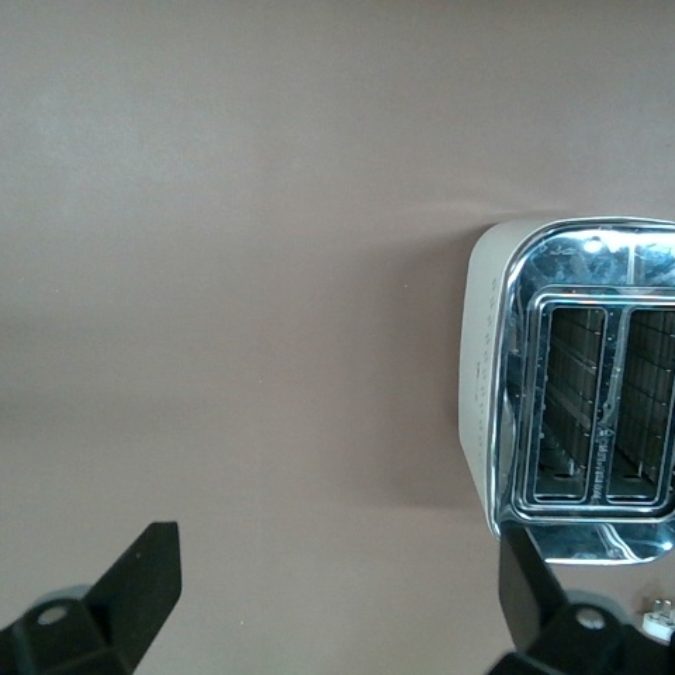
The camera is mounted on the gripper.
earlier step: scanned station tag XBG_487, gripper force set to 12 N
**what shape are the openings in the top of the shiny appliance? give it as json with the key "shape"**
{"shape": "long rounded rectangle"}

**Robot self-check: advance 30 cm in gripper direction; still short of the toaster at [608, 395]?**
no

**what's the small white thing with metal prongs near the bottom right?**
a power plug

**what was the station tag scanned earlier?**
XBG_487

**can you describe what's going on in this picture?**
a toaster with a shiny metal top and pale sides sits on a plain beige-grey surface at the right, seen from above. two black gripper fingers reach in from the bottom corners, and a small white plug is partly visible near the lower right. the rest of the surface is mostly empty.

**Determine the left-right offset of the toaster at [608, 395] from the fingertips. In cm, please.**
It comes to 17 cm right.

